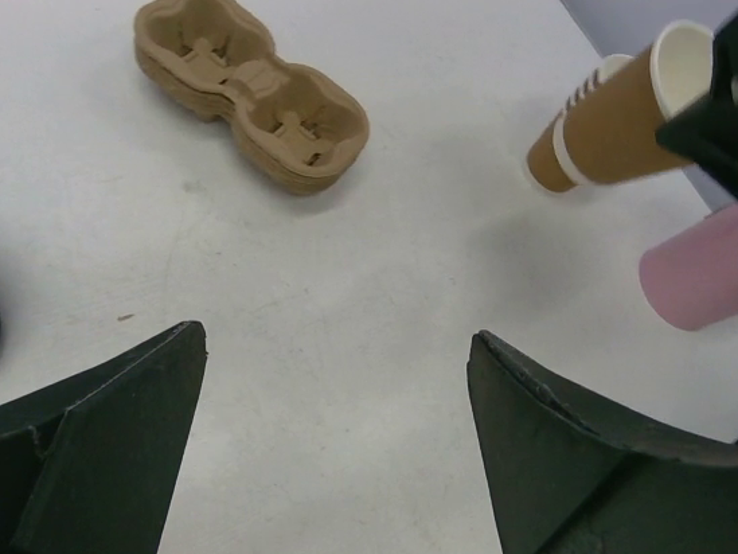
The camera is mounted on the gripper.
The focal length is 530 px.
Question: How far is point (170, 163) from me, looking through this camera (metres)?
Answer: Roughly 0.460 metres from the viewpoint.

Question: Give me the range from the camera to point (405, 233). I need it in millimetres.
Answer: That's 517 millimetres.

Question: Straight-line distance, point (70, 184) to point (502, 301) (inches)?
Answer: Best guess: 15.8 inches.

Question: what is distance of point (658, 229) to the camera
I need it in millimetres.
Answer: The depth is 651 millimetres.

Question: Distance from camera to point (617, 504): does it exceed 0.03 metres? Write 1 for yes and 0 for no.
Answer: 1

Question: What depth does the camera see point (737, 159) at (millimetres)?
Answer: I'd estimate 248 millimetres.

